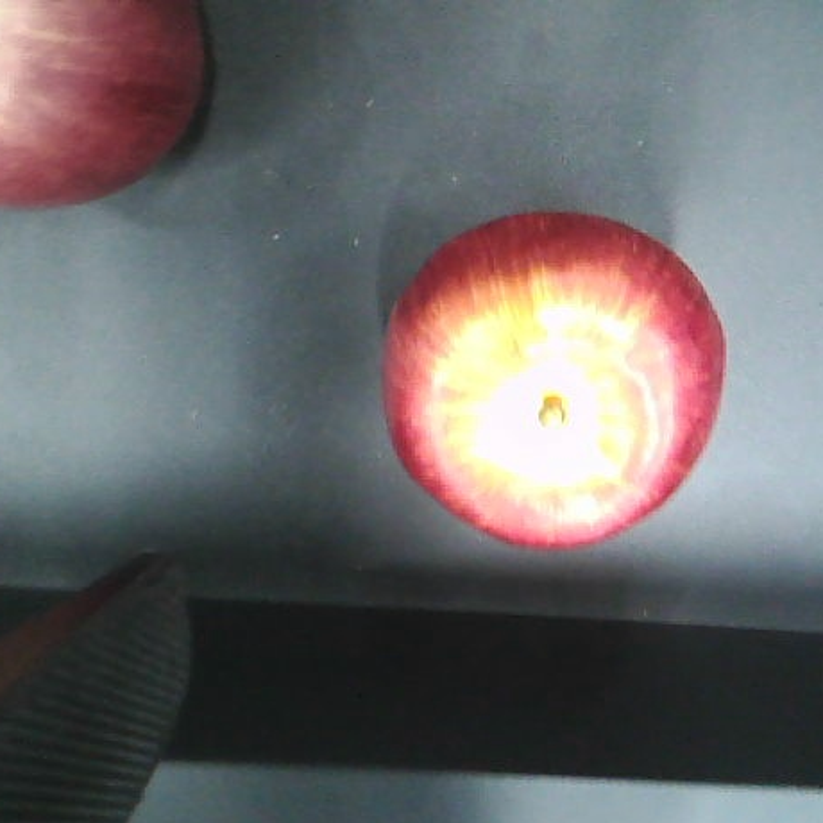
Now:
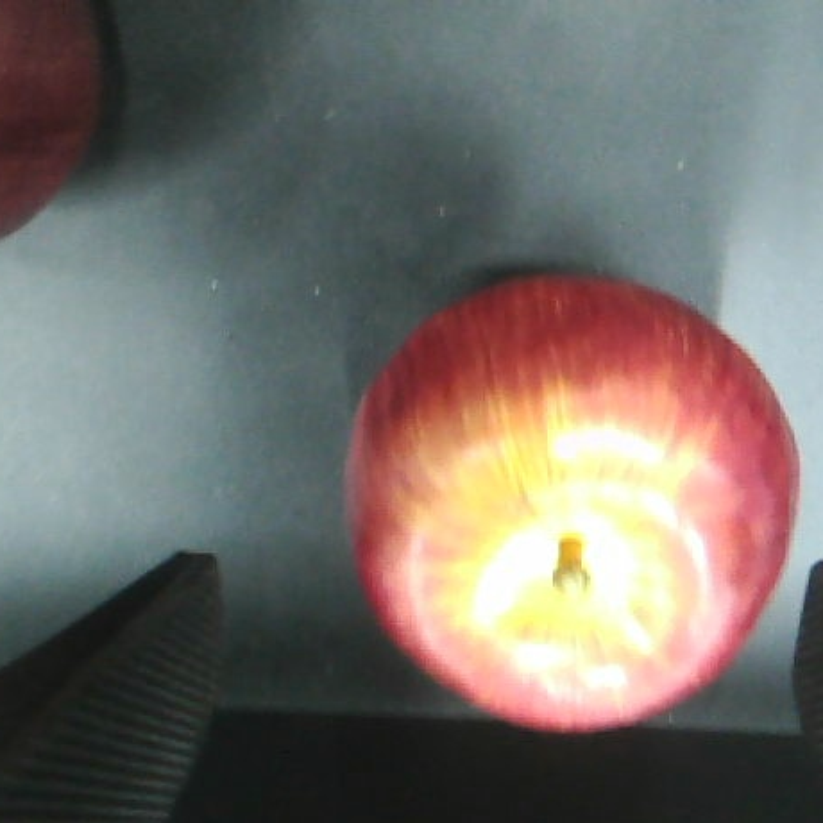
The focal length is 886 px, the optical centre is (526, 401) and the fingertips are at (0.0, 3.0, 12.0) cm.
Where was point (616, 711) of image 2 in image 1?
[588, 528]
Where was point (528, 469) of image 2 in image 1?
[520, 327]
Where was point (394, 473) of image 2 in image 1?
[422, 337]
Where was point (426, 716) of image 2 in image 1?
[438, 609]
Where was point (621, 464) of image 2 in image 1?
[586, 325]
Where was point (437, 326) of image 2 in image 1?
[452, 244]
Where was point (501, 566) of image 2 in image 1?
[500, 405]
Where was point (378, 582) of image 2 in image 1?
[409, 425]
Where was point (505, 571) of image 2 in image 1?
[503, 411]
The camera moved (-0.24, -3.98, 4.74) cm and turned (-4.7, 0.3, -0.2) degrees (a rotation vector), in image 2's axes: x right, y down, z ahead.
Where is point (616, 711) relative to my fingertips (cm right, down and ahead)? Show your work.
Match in image 1: (588, 528)
Lens distortion: small
Without the rotation = (588, 528) rotated by (4.7, -0.3, 0.2) degrees = (583, 455)
Disparity in y = 455 - 711 = -256 px
Pixels from centre = 455 - 401 = 54 px
Depth = (focal length * move down - pixels from centre * move ahead) / disparity = (886 * (-3.98) - 54 * 4.74) / (-256) = (-3526.28 - 255.96) / (-256) = -3782.24 / (-256) = 14.8 cm
Right of the camera = (x - centre x) * depth / focal length = (616 - 526) * 14.8 / 886 = 1.5 cm
Down from the camera = (y - centre y) * depth / focal length = (711 - 401) * 14.8 / 886 = 5.2 cm
Offset = (right, down, depth) - fingertips = (1.5, 5.2, 14.8) - (0.0, 3.0, 12.0) = (1.5, 2.2, 2.8) cm
Is that point where the fingertips would close? no
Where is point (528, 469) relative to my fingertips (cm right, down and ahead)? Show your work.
Match in image 1: (520, 327)
Lens distortion: small
Without the rotation = (520, 327) rotated by (4.7, -0.3, 0.2) degrees = (516, 253)
Disparity in y = 253 - 469 = -216 px
Pixels from centre = 253 - 401 = -148 px
Depth = (focal length * move down - pixels from centre * move ahead) / disparity = (886 * (-3.98) - (-148) * 4.74) / (-216) = (-3526.28 - (-701.52)) / (-216) = -2824.76 / (-216) = 13.1 cm
Right of the camera = (x - centre x) * depth / focal length = (528 - 526) * 13.1 / 886 = 0.0 cm
Down from the camera = (y - centre y) * depth / focal length = (469 - 401) * 13.1 / 886 = 1.0 cm
Offset = (right, down, depth) - fingertips = (0.0, 1.0, 13.1) - (0.0, 3.0, 12.0) = (0.0, -2.0, 1.1) cm
Is that point where the fingertips would close? no
